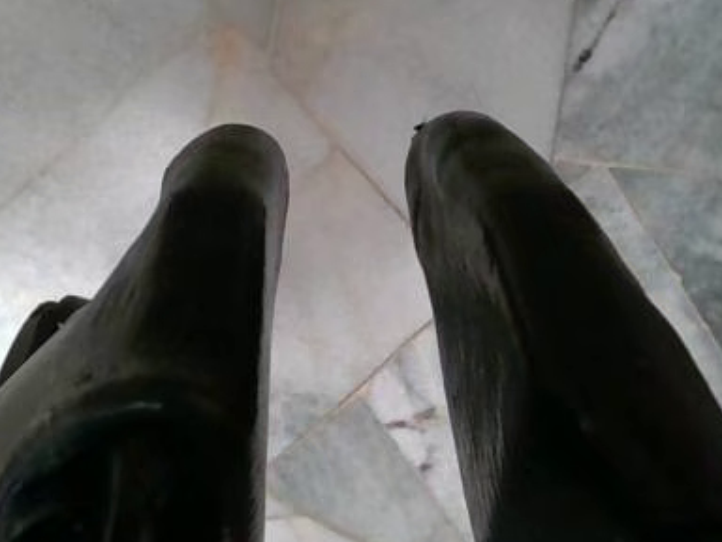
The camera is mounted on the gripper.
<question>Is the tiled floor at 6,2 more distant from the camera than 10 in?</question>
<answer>Yes</answer>
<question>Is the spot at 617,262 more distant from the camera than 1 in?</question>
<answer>Yes</answer>
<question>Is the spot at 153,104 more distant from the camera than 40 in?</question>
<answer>No</answer>
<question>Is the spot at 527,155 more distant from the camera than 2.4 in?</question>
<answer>Yes</answer>
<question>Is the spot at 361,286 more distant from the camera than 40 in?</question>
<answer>No</answer>
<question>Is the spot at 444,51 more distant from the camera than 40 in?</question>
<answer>No</answer>
